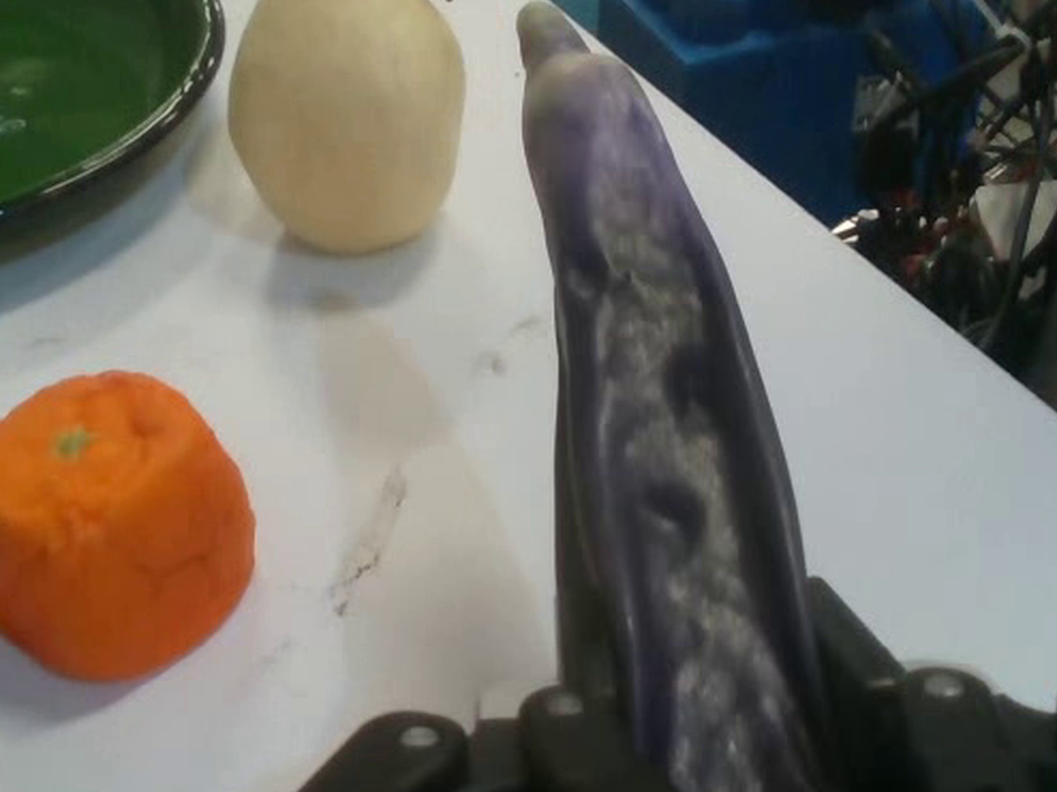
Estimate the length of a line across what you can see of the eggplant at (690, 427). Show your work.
True size ≈ 3.0 cm
Edges: (557, 450), (770, 414)
Apparent size = √((770 - 557)² + (450 - 414)²) = 216 px
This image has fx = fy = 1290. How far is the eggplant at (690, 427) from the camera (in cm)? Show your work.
Depth = focal length · true size / apparent size = 1290 · 3.0 / 216 = 17.9 cm
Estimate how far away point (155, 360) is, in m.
0.378
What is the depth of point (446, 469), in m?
0.346
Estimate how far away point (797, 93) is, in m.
1.038
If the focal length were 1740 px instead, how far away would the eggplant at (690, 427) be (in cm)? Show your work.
Depth = focal length · true size / apparent size = 1740 · 3.0 / 216 = 24.2 cm
